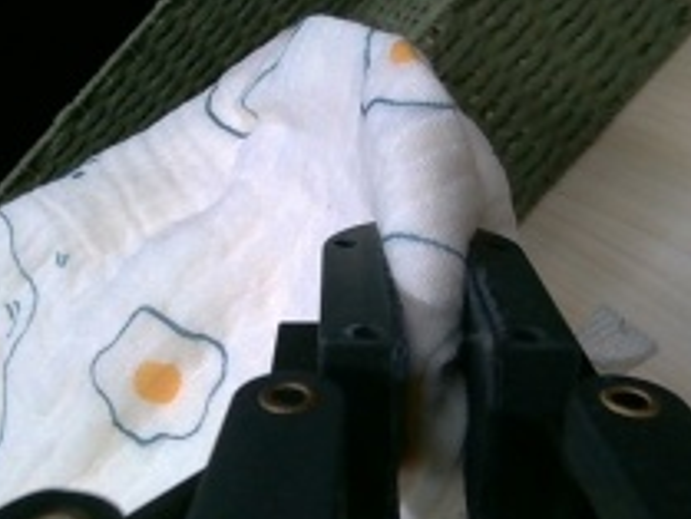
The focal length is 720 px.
Query: Tell me the distance from the viewpoint to the spot at pixel x=619, y=11.
Result: 332 millimeters
Query: Is it the case that the spot at pixel x=636, y=295 lies farther from the camera than the spot at pixel x=365, y=424?
Result: yes
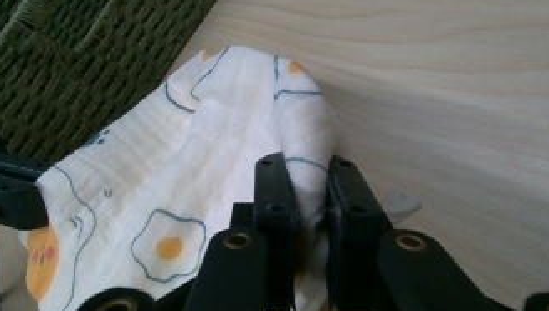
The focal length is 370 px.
Query: Tell me the distance from the viewpoint to the spot at pixel x=270, y=24.
Result: 273 millimeters
Query: Is it the case that the spot at pixel x=99, y=92 lies farther from the camera than the spot at pixel x=437, y=122?
Result: yes
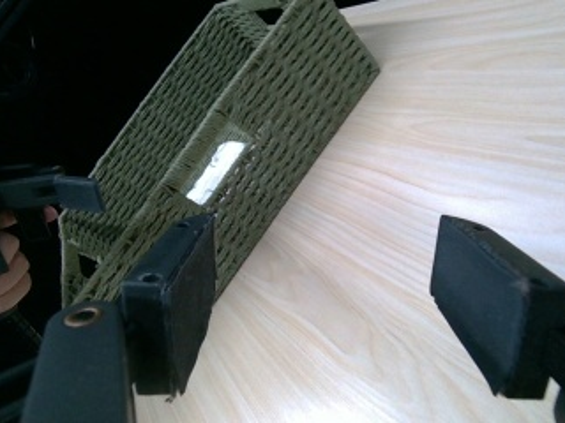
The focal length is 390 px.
Query: Tell me the distance from the viewpoint to the spot at pixel x=458, y=50.
Result: 347 millimeters
Query: Is it the case that the spot at pixel x=421, y=184 lies farther from the camera than the spot at pixel x=255, y=240?
Result: no
